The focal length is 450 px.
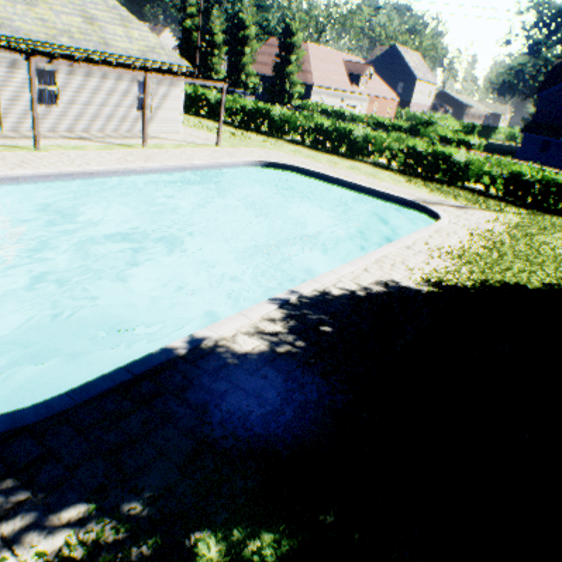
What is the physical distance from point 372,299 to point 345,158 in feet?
67.5

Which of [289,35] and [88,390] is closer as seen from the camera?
[88,390]

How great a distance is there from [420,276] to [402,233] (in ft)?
31.7

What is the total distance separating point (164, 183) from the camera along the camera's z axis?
18521 millimetres

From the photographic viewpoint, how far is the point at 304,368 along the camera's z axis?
698 centimetres

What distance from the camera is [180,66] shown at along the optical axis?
24290mm

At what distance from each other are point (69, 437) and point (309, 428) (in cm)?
281

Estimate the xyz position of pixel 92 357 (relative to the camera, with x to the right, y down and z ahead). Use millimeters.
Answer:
(-4138, 1682, 9893)

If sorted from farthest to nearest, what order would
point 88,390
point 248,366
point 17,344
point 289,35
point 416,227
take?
1. point 289,35
2. point 416,227
3. point 17,344
4. point 248,366
5. point 88,390

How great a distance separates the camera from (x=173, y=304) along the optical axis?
12966 mm

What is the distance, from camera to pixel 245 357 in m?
7.00

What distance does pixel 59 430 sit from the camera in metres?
5.08

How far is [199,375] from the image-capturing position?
21.0 feet

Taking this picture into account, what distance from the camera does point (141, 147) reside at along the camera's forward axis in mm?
20702

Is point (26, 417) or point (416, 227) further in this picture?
point (416, 227)

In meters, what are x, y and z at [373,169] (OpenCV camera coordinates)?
(5.41, -6.42, 26.43)

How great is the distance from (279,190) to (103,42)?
1027cm

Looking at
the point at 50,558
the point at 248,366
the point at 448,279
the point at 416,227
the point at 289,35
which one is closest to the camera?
the point at 50,558

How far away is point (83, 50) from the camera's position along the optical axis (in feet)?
65.4

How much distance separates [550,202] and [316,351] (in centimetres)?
2150

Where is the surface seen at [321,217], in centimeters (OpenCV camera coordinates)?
(208, -318, 2300)

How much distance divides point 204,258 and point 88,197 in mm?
4496

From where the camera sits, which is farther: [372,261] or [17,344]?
[372,261]
